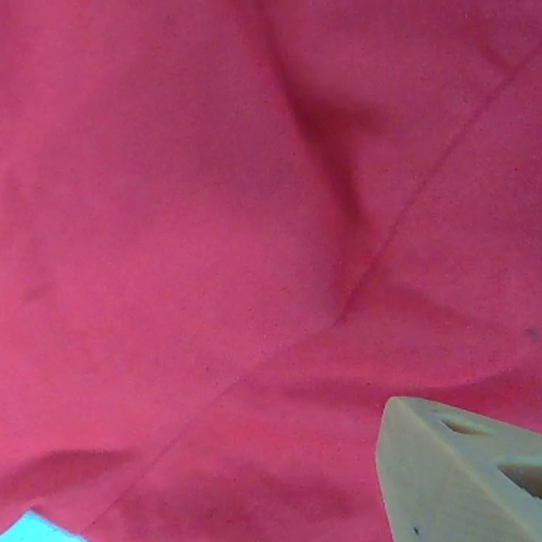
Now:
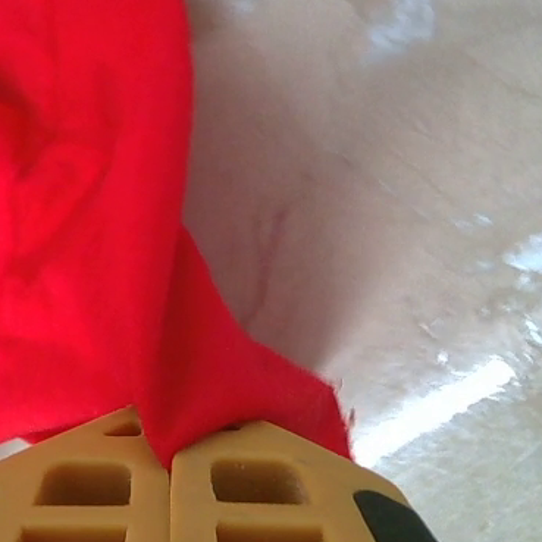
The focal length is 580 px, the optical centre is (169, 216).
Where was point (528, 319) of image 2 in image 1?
out of view
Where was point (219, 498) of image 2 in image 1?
on the gripper
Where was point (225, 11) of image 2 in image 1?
out of view
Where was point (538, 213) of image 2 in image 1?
out of view
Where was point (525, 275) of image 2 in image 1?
out of view
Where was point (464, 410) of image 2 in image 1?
out of view
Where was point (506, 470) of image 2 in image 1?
out of view
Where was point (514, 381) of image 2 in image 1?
out of view
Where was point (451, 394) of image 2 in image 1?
out of view
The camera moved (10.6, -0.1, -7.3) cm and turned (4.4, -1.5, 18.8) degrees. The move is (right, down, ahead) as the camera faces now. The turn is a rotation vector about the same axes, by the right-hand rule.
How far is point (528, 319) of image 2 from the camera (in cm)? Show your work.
Match in image 1: out of view, so can't triangulate
Estimated depth: about 15.1 cm
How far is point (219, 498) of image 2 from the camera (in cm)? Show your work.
Match in image 1: it moves with the camera, so can't triangulate
Estimated depth: about 7.3 cm
